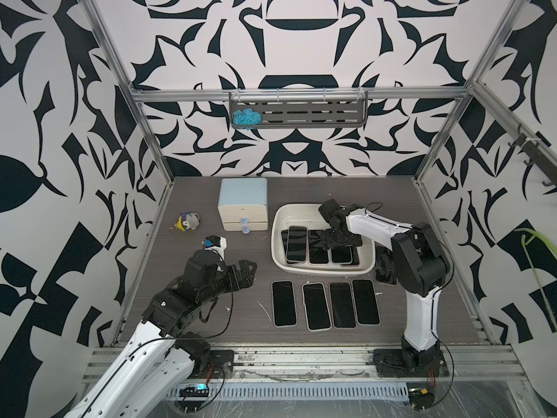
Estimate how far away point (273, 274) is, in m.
0.92
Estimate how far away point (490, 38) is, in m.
0.82
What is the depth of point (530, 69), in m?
0.72
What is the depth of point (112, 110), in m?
0.88
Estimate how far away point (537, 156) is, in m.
0.66
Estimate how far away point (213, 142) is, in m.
1.12
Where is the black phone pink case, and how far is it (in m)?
(283, 291), 0.885 m
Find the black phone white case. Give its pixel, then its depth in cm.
(340, 293), 90.4 cm
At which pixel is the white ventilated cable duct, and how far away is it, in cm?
(289, 390), 71.7 cm
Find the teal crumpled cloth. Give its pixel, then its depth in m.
(247, 117), 0.922 m
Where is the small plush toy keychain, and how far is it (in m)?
(189, 221), 1.017 m
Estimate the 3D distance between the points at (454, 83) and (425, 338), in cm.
84.1
